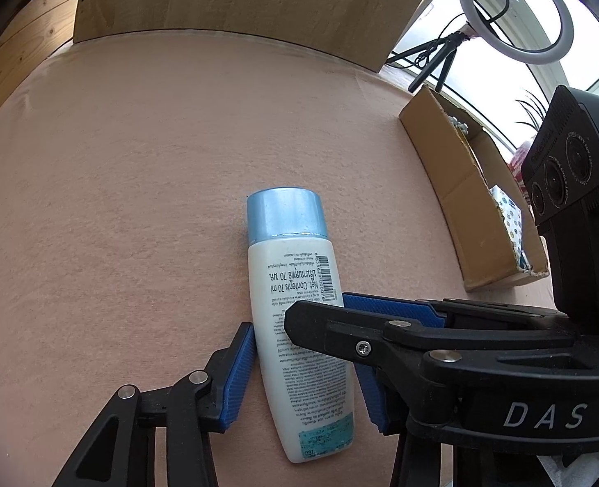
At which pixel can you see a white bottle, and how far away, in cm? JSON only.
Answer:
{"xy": [275, 331], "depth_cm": 10.5}

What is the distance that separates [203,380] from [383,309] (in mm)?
89

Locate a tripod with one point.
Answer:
(507,23)

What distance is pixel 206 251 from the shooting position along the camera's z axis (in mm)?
133

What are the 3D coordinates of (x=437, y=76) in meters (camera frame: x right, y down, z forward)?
(0.378, -0.474, 0.512)

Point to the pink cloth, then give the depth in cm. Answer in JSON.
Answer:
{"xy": [138, 187], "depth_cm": 13.3}

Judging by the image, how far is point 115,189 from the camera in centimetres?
12.6

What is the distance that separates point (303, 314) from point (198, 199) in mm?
97

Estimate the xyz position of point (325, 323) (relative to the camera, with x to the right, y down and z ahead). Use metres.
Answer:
(0.010, 0.030, 0.090)

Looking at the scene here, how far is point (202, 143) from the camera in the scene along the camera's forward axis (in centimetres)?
16.4

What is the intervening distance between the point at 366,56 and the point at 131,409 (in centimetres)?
51.5

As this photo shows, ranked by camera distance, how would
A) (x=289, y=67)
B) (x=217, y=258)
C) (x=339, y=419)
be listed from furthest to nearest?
(x=289, y=67) > (x=217, y=258) > (x=339, y=419)

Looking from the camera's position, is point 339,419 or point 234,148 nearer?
point 339,419

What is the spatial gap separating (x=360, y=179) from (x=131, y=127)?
19.3cm

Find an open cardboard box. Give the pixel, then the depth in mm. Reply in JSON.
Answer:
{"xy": [458, 179], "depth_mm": 214}

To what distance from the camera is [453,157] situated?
0.719ft

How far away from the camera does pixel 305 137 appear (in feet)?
0.672

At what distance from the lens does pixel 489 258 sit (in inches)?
7.09

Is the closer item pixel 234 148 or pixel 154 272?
pixel 154 272

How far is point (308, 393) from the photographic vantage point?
0.099 m

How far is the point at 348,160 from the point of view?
21.1 cm
